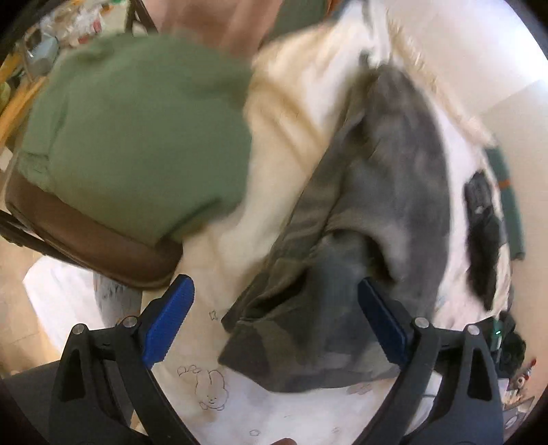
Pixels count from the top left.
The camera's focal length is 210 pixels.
[request] Is distance camera to pixel column 329, row 179 smaller than 10 cm? (yes/no)
[reply] no
[request] distance from camera to pixel column 435, row 94?
[reply] 63.5 cm
[request] Camera distance of pixel column 250, row 235?
[reply] 18.0 cm
[request] Measure how far pixel column 300, row 162 and pixel column 332, row 105 are from each other.
[reply] 9.9 cm
[request] Range to pixel column 392, row 103?
[reply] 24.0 cm
[request] From pixel column 278, row 38, how far is pixel column 392, row 103?
[reply] 20.3 cm
[request] How far does the camera sit from pixel column 300, row 162?
[reply] 20.4 cm
[request] Camera distance of pixel column 278, row 38?
[reply] 23.9 cm
